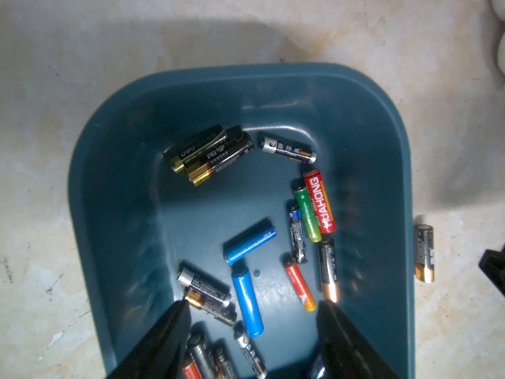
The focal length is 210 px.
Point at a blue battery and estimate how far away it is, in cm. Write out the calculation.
Pixel: (247, 302)
Edges: (238, 266), (257, 337)
Span in pixels = sqrt((257 - 238)^2 + (337 - 266)^2) = 73 px
Real span: about 5.4 cm
Distance = focal length * real span / span in pixels = 210 * 5.4 / 73 = 15.5 cm
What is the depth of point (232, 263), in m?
0.166
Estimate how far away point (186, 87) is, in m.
0.093
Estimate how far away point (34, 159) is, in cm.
13.7
